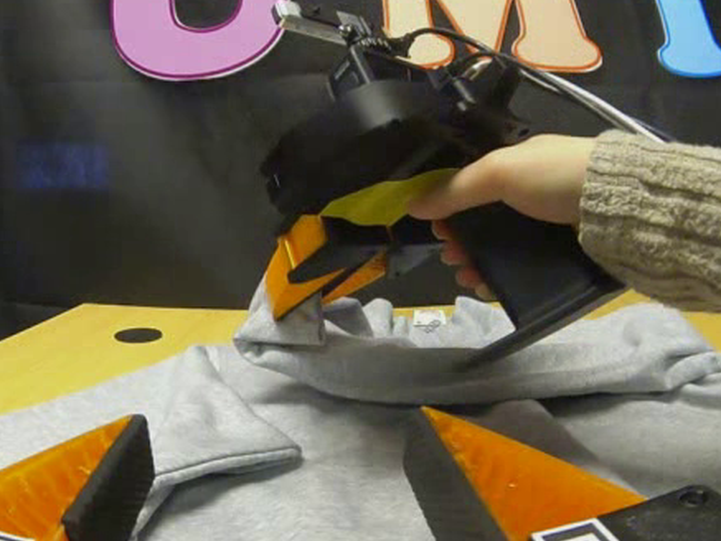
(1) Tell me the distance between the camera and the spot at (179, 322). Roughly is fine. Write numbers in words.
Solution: Sixty-two centimetres.
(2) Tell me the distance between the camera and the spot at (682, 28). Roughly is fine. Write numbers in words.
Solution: Sixty-two centimetres.
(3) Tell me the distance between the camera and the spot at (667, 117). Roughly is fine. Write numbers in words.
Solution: Sixty-four centimetres.
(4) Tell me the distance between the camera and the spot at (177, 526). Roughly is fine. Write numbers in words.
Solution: Twenty centimetres.
